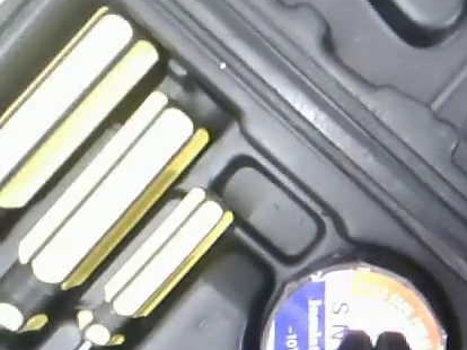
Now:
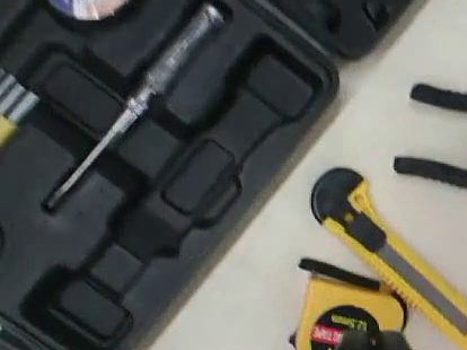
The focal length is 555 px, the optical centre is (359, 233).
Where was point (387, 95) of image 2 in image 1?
out of view
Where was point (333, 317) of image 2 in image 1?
out of view
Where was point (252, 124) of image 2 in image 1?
out of view
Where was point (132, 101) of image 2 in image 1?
out of view
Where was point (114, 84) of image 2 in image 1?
out of view
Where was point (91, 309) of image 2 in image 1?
out of view
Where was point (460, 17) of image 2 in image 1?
out of view
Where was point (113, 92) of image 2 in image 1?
out of view
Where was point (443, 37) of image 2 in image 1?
out of view
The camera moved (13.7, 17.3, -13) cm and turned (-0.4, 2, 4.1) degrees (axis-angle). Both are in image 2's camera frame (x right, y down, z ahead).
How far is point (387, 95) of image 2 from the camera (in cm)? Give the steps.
In image 1: out of view, so can't triangulate
Depth ≈ 32.8 cm
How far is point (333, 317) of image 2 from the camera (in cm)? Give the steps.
In image 1: out of view, so can't triangulate
Depth ≈ 31.5 cm
